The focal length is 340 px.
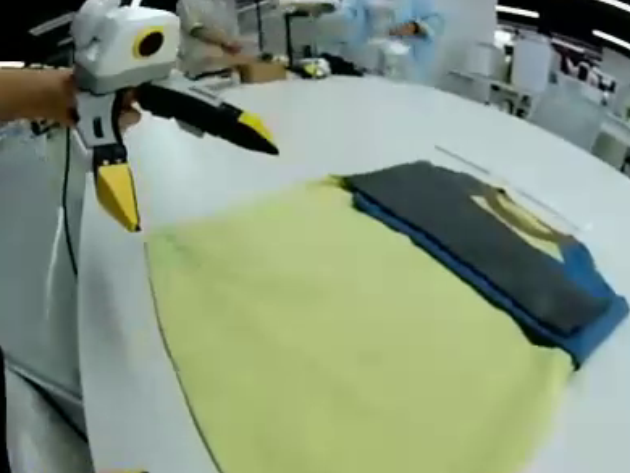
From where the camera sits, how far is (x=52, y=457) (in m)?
0.14

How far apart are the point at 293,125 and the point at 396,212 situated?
1.335ft

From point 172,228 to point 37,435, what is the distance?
0.25 meters

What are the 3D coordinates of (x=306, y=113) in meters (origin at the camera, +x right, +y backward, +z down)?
(-0.017, -0.763, -0.289)

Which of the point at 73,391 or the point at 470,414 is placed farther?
the point at 73,391

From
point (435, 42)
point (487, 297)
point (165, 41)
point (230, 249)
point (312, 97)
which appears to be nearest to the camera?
point (165, 41)

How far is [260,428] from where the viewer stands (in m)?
0.17

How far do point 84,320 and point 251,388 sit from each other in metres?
0.17

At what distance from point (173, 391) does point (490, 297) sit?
0.822ft

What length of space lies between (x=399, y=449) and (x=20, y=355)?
0.26m

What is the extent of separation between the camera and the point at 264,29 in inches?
202.20

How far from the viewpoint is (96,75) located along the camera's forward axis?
194mm

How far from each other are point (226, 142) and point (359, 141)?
0.769 feet

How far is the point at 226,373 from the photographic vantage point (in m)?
0.20

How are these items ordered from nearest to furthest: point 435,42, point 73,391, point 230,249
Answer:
1. point 73,391
2. point 230,249
3. point 435,42

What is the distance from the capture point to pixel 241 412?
0.18 meters

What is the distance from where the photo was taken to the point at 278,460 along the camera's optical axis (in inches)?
5.95

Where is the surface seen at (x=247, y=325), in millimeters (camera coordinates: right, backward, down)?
(-48, -236, 63)

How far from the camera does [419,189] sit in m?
0.40

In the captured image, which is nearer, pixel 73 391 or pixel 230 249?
pixel 73 391

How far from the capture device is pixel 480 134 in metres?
0.69

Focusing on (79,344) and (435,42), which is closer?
(79,344)

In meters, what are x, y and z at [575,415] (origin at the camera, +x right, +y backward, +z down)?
(0.183, -0.160, 0.107)
